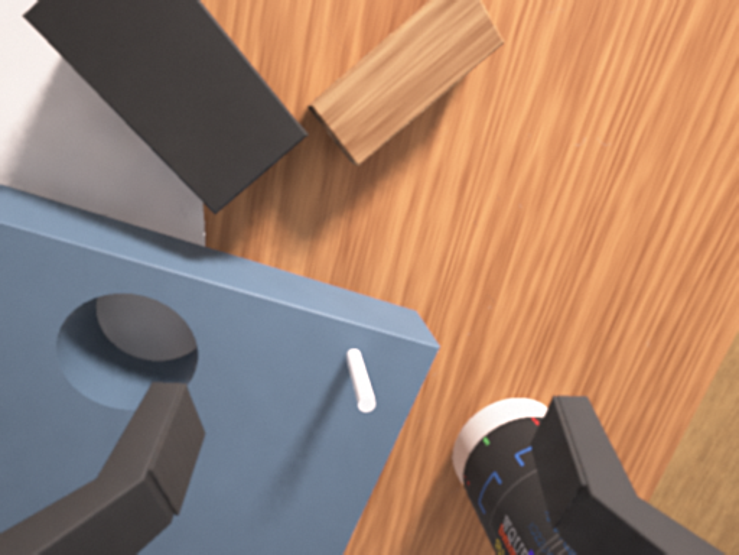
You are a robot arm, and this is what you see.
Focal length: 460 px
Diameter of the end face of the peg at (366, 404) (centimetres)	0.5
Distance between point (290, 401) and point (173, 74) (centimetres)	11.8
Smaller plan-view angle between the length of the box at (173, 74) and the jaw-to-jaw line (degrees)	50
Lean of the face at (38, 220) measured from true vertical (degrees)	0
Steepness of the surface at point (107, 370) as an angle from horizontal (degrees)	90
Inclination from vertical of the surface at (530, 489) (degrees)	0
